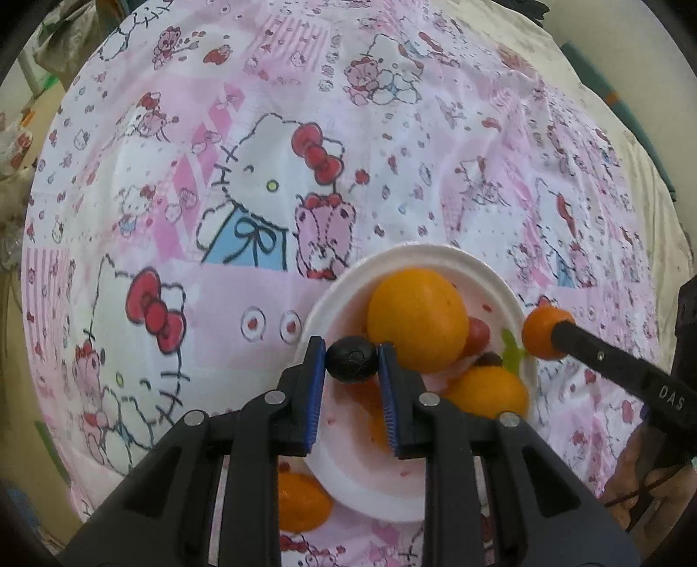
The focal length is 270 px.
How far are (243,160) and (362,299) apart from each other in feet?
0.421

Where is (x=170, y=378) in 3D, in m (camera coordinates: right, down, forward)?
(-0.099, 0.054, 0.118)

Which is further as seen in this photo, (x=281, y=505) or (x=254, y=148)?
(x=254, y=148)

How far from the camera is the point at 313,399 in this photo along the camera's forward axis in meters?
0.082

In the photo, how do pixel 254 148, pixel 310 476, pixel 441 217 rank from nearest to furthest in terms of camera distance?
1. pixel 310 476
2. pixel 254 148
3. pixel 441 217

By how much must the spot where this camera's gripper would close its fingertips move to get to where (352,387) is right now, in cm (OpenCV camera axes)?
(0.2, 3.3, 2.8)

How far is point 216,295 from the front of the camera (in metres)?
0.141

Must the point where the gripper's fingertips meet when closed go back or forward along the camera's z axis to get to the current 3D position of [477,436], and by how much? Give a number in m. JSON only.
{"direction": "back", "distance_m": 0.068}

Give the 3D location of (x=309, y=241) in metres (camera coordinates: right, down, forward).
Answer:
(-0.026, -0.025, 0.170)

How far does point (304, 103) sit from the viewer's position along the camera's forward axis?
19.9 centimetres

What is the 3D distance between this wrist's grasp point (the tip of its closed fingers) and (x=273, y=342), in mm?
47

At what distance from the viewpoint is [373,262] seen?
165mm

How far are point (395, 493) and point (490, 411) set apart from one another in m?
0.084

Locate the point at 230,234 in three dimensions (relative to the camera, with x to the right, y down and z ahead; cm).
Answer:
(-7.4, -2.8, 15.2)

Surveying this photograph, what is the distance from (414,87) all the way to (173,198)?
0.256m

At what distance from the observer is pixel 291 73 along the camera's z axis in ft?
0.673

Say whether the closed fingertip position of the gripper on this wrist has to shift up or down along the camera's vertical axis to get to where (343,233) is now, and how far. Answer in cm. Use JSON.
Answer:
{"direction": "up", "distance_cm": 6.6}

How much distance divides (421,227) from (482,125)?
18.8 cm

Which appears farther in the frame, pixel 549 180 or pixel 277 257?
pixel 549 180

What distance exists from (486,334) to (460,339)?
0.147ft

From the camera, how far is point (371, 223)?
0.614 ft

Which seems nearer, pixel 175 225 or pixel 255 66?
pixel 175 225

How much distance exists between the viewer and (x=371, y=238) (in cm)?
18.6

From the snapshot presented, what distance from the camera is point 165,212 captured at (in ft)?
0.437

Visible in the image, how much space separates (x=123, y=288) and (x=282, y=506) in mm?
148

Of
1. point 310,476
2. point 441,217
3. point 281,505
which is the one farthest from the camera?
point 441,217

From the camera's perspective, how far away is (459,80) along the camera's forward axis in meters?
0.273
